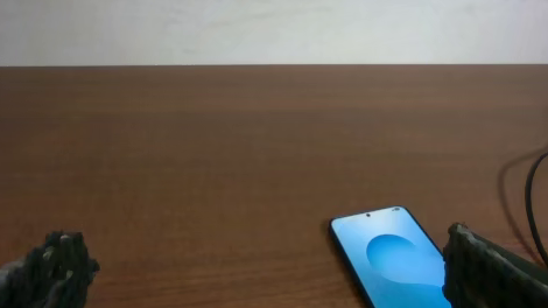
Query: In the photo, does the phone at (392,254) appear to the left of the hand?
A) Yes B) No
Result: B
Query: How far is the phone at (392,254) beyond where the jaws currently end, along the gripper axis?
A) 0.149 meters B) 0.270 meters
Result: A
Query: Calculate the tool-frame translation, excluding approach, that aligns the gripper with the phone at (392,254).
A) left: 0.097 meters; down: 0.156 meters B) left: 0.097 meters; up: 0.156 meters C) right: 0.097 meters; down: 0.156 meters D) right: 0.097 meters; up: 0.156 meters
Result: C
